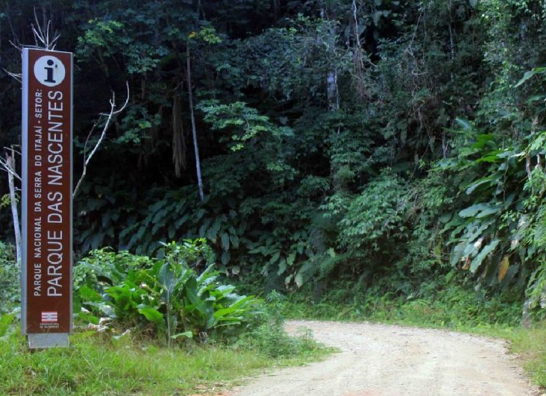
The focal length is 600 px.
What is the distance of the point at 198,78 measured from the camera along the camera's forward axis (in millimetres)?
16281

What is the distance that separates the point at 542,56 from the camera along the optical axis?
1119 cm

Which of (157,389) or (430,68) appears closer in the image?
(157,389)

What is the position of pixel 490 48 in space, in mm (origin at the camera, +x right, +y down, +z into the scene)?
(4441, -3062, 12145)

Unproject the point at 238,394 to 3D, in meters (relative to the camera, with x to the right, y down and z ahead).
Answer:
(-0.33, 1.85, 5.66)

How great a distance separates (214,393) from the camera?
575 centimetres

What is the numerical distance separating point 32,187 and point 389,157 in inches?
411

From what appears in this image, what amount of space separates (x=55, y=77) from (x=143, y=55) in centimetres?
889

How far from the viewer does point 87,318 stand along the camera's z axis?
730 cm

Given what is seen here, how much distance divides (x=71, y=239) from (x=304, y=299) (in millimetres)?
9215

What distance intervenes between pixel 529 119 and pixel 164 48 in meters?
8.60

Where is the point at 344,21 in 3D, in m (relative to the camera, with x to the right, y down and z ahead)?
(1.91, -4.75, 16.04)

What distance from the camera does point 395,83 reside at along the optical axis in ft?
48.6

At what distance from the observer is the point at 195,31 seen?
1519cm

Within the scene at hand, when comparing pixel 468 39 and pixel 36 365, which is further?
pixel 468 39

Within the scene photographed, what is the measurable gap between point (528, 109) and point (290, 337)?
656 cm

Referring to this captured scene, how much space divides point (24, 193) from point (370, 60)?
1198cm

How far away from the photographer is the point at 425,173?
573 inches

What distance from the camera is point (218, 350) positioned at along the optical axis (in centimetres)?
733

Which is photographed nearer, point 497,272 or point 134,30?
point 497,272

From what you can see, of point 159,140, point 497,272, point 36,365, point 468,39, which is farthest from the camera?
point 159,140

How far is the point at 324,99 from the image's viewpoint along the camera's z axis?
1609 cm

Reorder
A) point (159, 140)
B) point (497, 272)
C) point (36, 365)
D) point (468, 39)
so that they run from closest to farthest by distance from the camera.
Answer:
point (36, 365), point (497, 272), point (468, 39), point (159, 140)
